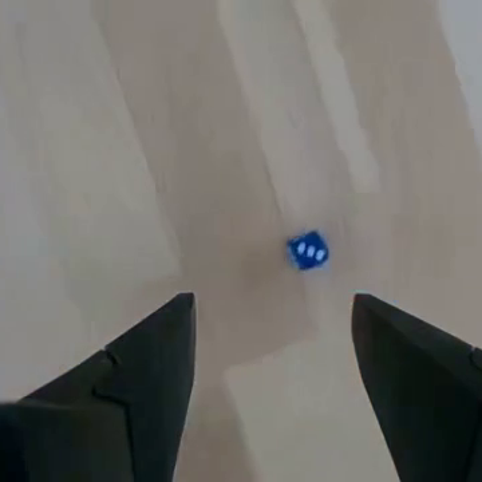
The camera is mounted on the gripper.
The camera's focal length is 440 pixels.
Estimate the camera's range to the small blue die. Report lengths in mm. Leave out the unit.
184
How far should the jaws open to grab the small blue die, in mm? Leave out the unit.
16
